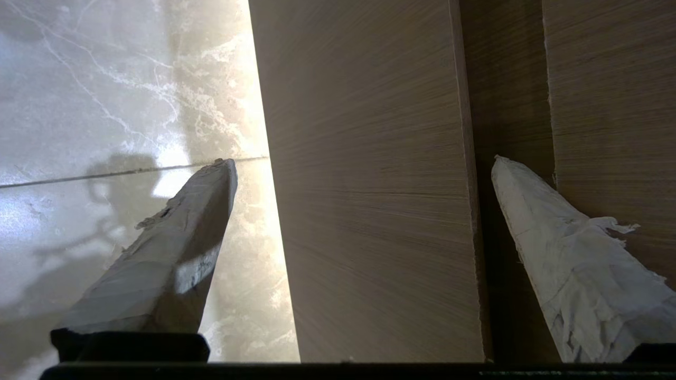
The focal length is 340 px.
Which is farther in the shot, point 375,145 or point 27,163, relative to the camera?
point 27,163

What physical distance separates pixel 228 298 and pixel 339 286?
1.214 ft

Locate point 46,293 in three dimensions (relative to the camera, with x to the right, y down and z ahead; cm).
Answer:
(-37.0, 13.0, 42.7)

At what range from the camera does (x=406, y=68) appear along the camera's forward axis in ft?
0.439

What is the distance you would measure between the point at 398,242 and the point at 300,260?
0.133 meters

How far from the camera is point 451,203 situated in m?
0.124

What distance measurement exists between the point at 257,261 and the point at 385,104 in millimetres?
452

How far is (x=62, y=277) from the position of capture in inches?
17.09

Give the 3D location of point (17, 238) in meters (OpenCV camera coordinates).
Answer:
(-0.395, 0.058, 0.415)

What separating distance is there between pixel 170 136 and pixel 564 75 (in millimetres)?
501

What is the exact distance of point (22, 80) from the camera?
0.418 metres

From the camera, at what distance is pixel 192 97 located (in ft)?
1.657

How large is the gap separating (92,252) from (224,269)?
175 mm

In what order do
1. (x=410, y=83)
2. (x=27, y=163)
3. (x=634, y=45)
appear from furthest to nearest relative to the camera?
(x=27, y=163), (x=410, y=83), (x=634, y=45)

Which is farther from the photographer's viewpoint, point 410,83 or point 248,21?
point 248,21

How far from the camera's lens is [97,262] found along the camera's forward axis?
45.1cm

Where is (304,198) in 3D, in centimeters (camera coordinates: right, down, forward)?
(-2.4, 0.6, 24.8)

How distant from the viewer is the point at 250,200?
543mm

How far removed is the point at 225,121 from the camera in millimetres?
526

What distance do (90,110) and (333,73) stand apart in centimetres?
42.1

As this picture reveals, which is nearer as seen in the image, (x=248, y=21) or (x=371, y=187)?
(x=371, y=187)

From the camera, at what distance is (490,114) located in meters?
0.124

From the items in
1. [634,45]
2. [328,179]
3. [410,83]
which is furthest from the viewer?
[328,179]
